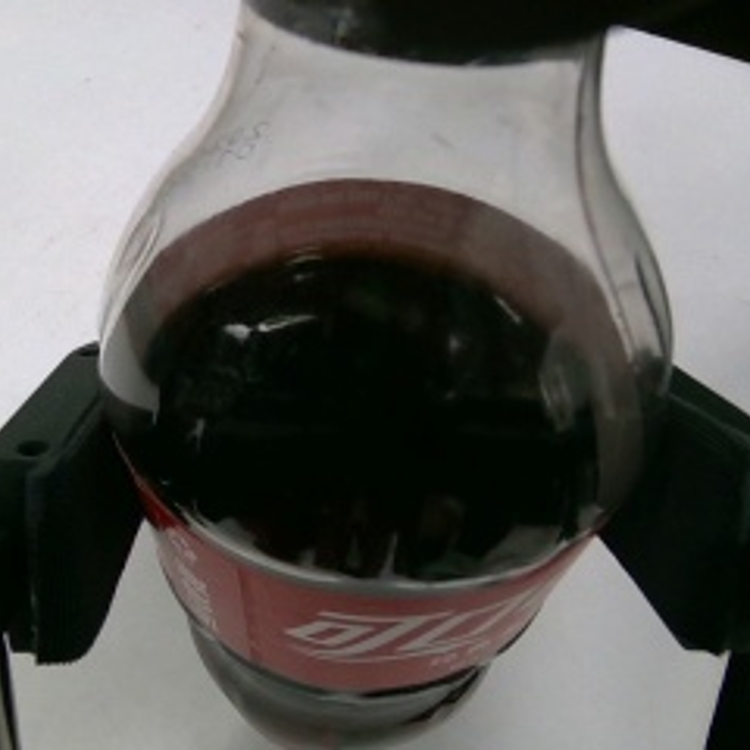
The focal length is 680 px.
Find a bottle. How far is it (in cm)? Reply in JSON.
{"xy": [385, 317], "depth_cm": 6.6}
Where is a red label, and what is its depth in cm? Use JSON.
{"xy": [351, 642], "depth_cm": 7.9}
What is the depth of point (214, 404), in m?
0.070
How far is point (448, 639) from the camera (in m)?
0.080
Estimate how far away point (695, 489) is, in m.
0.081
